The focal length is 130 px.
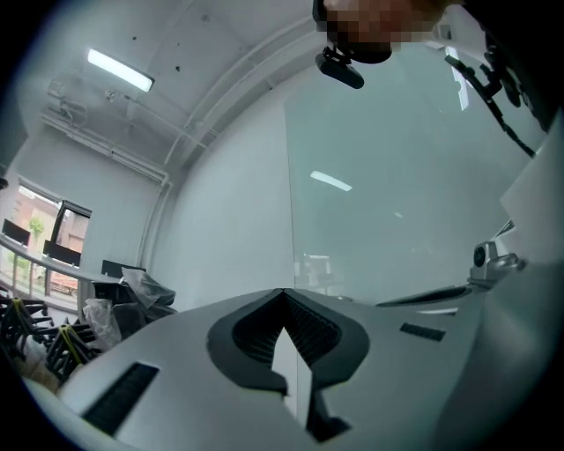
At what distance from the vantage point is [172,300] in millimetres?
789

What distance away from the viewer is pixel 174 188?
250.3 cm

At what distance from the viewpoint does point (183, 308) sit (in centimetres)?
95.7

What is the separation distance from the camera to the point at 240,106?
1.702 m

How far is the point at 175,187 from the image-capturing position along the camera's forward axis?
2525 millimetres

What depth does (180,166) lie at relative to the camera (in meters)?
2.579
